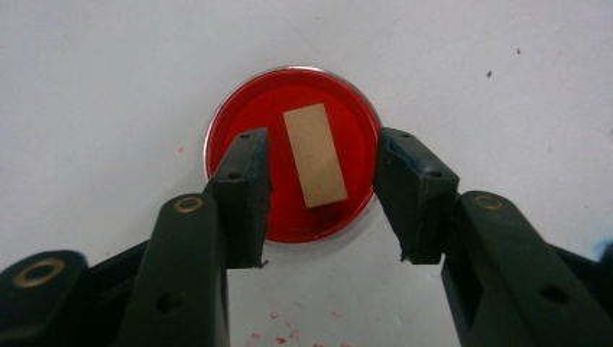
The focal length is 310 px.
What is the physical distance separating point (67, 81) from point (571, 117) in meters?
0.248

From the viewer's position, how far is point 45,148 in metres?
0.158

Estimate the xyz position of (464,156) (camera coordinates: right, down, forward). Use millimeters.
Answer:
(73, -8, 145)

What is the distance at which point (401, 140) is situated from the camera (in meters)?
0.096

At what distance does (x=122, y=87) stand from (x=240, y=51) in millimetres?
63

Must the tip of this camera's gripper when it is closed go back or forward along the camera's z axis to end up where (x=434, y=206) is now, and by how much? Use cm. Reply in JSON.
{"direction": "back", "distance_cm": 3.0}

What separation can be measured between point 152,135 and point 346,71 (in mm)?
101

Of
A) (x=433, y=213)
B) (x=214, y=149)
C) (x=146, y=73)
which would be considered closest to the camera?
(x=433, y=213)

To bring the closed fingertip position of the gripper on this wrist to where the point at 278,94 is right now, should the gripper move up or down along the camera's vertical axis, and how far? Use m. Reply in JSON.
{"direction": "up", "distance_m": 0.031}

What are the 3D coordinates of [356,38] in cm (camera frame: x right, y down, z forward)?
(2.4, -6.7, 15.4)

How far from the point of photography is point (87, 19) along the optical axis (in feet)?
0.539

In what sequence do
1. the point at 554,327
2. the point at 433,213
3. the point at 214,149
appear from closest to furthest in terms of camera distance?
the point at 554,327, the point at 433,213, the point at 214,149

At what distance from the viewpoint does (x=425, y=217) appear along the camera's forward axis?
7.9 centimetres

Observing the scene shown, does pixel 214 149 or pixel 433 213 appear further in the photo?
pixel 214 149

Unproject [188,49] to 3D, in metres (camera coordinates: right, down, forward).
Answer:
(-0.060, -0.063, 0.159)

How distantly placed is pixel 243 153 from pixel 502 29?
0.142m

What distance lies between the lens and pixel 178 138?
6.07 inches

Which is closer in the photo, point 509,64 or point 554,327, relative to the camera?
point 554,327

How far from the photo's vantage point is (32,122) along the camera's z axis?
160mm

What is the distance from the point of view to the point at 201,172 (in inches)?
5.97

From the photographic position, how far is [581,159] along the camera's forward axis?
0.142 metres

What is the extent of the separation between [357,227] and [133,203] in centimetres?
10.8

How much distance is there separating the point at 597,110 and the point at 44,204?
26.8 centimetres

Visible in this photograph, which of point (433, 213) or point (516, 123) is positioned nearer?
point (433, 213)

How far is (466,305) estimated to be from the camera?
0.224 ft

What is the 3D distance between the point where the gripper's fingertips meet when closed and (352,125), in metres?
0.036

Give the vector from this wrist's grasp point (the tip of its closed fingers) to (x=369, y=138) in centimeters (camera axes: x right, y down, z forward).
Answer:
(2.2, -1.1, 2.7)
